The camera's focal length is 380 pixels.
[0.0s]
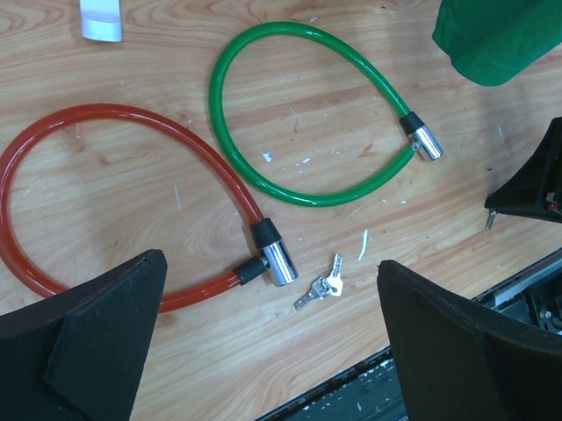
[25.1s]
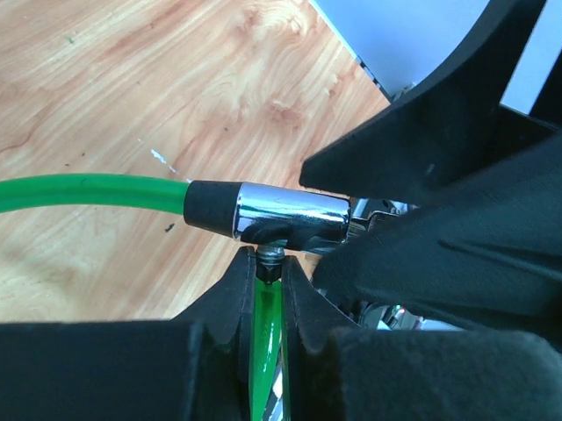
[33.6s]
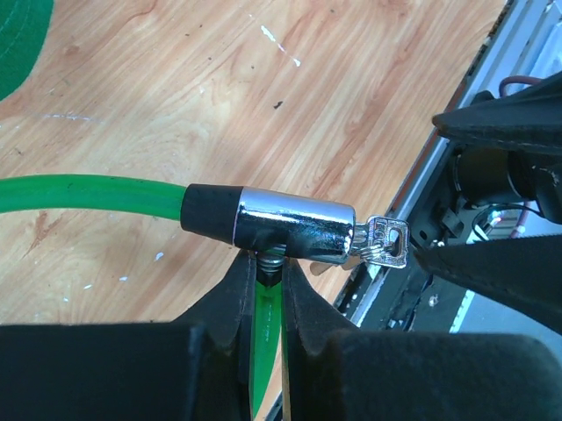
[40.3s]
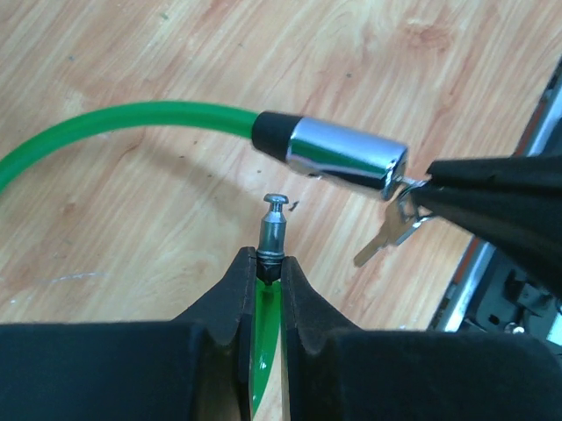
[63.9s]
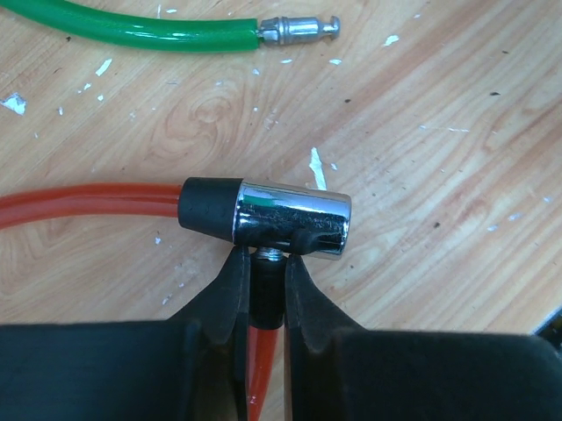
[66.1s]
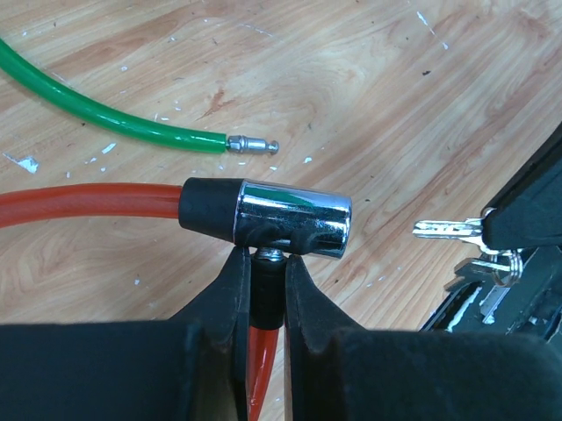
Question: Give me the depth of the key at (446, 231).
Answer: 0.143 m

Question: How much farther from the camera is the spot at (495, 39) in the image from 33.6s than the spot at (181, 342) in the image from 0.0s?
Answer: 0.127 m

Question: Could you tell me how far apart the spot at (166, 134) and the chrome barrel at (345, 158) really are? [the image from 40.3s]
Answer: 0.157 m

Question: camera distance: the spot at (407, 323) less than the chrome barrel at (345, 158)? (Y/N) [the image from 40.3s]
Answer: N

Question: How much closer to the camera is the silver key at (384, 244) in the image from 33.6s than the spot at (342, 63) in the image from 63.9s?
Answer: 0.032 m

